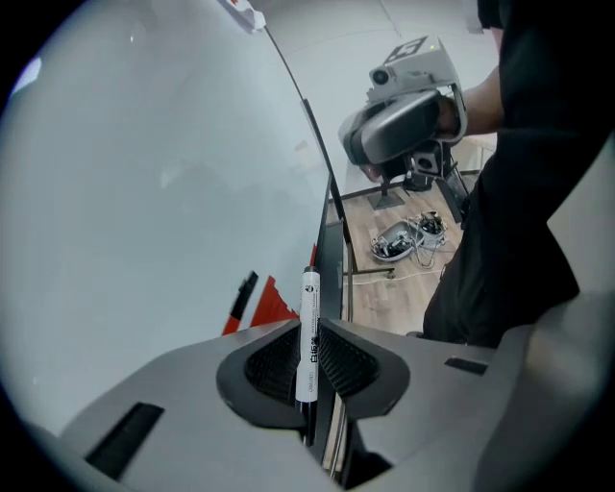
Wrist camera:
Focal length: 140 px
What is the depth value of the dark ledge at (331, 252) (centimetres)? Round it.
26 centimetres.
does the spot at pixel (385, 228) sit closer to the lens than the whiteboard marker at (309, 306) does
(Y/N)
N
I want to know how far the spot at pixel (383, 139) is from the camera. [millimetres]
Roughly 70 millimetres from the viewpoint.
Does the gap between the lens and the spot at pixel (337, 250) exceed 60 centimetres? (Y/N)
N
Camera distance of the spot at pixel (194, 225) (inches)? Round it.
The camera is 3 inches from the spot at pixel (194, 225).
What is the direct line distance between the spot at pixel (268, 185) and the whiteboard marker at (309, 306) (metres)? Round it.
Straight line: 0.14 metres.
